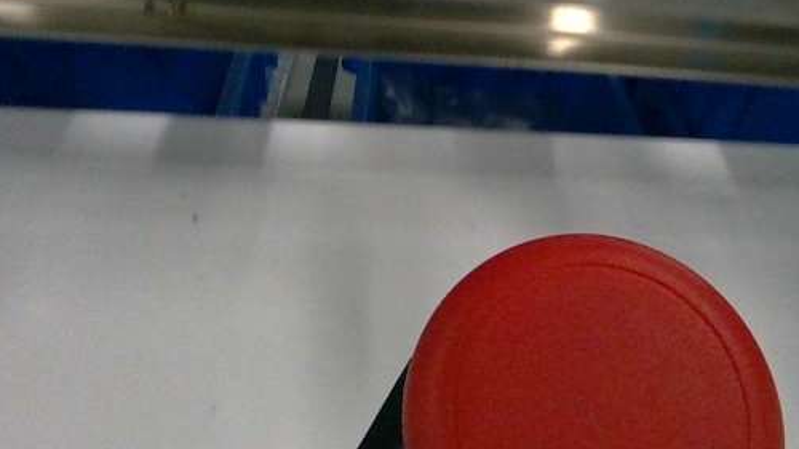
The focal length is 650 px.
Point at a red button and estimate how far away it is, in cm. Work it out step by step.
Pixel: (595, 411)
Edge pixels: (403, 406), (780, 406)
Apparent span = 780 - 403 = 377 px
Physical span: about 3.8 cm
Depth = focal length * physical span / apparent span = 650 * 3.8 / 377 = 6.6 cm
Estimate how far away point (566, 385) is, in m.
0.07
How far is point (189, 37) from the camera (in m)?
0.27
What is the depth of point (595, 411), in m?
0.06
